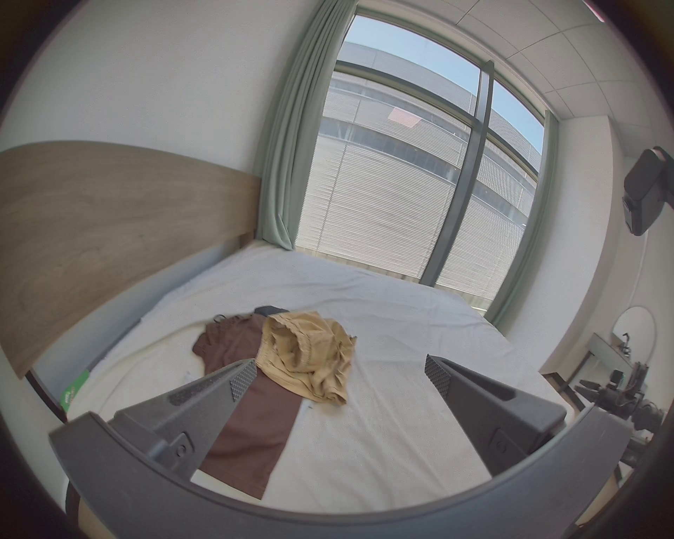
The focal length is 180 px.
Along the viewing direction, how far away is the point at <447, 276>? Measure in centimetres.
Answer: 160.3 centimetres
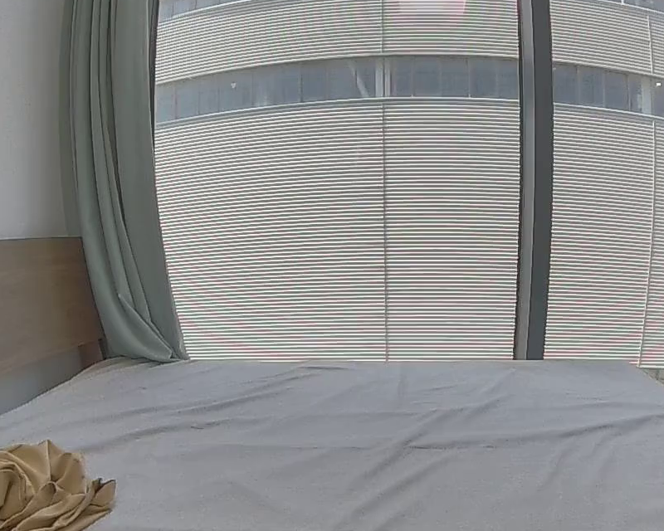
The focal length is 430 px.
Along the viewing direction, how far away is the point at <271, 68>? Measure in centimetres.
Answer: 159.6 centimetres
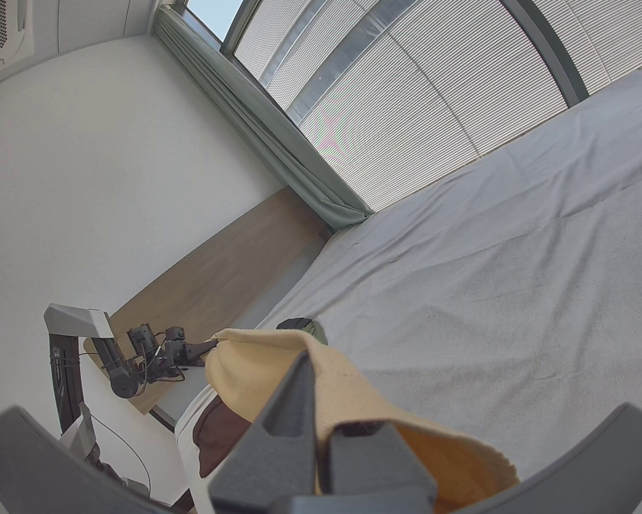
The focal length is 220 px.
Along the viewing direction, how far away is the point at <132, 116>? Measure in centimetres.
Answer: 93.3 centimetres
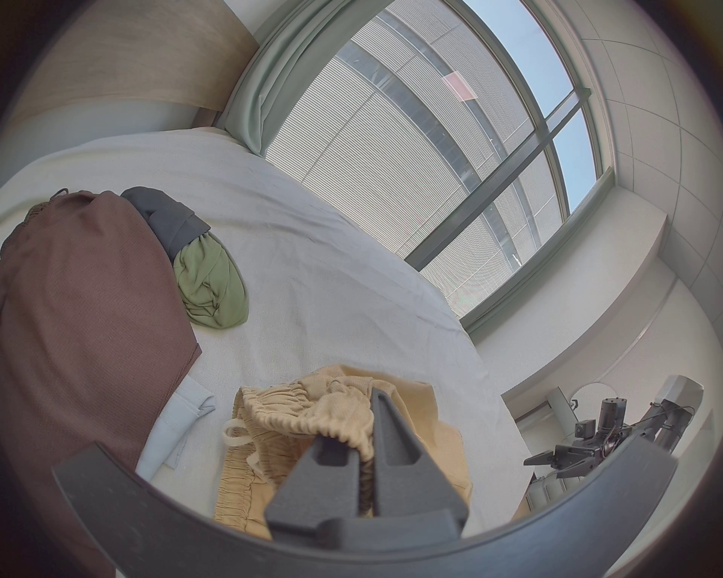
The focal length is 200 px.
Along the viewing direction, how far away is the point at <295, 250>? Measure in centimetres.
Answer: 45.9 centimetres
